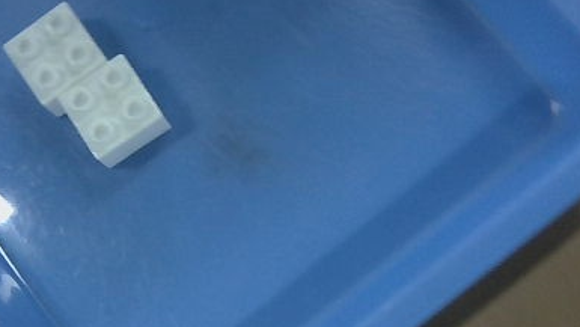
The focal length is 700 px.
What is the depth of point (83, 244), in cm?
29.9
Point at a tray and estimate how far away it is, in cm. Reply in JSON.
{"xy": [390, 85], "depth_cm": 29.1}
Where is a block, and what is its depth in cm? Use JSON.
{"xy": [54, 51], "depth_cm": 28.7}
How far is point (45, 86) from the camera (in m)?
0.286
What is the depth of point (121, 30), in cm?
30.7
